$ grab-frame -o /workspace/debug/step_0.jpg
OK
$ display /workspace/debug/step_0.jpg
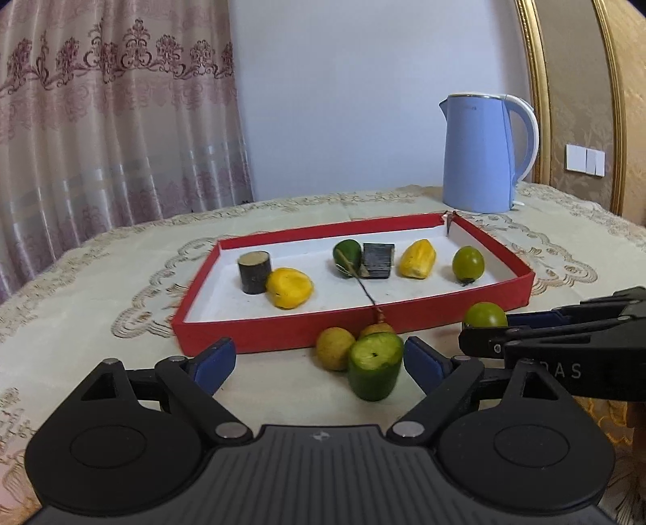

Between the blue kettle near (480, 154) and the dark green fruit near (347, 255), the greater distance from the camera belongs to the blue kettle.
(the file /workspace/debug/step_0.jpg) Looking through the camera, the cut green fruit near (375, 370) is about 0.164 m away.
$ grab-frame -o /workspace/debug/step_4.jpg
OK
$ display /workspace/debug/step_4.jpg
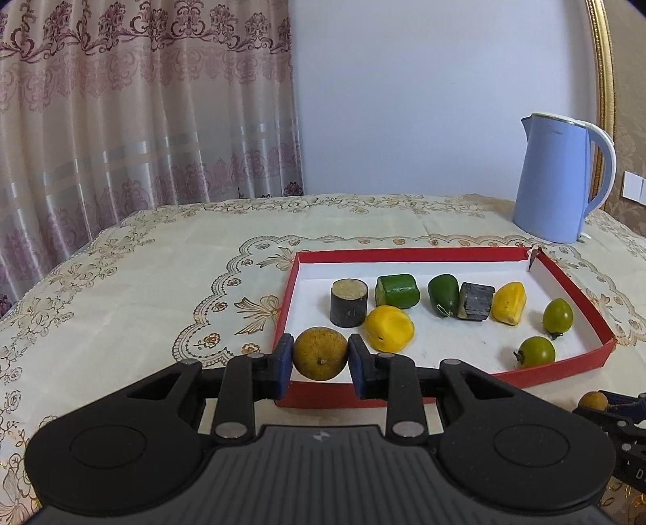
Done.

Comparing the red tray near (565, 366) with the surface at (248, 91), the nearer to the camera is the red tray near (565, 366).
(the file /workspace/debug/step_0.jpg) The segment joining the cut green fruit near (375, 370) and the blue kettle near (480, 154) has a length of 0.494 m.
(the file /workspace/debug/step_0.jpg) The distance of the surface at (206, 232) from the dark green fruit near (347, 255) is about 0.333 m.
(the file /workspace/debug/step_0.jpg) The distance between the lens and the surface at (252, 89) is 1.214 m.
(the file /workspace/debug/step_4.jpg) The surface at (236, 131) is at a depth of 1.069 m.
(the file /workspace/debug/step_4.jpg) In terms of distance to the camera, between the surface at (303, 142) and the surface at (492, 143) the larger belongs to the surface at (303, 142).
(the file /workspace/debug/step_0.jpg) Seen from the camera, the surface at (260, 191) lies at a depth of 1.438 m.
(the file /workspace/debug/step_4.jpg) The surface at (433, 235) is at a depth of 0.457 m.
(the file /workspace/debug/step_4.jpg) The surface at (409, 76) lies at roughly 1.020 m from the camera.
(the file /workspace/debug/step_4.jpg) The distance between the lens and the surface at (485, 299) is 0.259 m.
